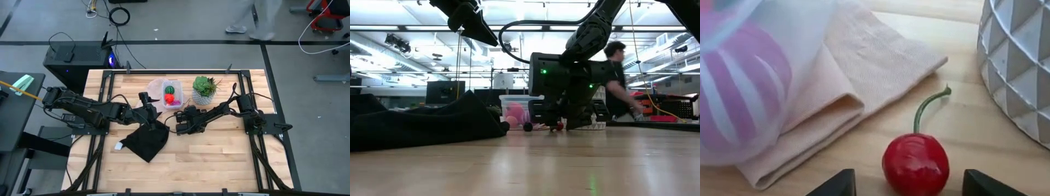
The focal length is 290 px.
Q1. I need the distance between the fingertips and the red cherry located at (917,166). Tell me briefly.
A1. 0.016 m in a straight line.

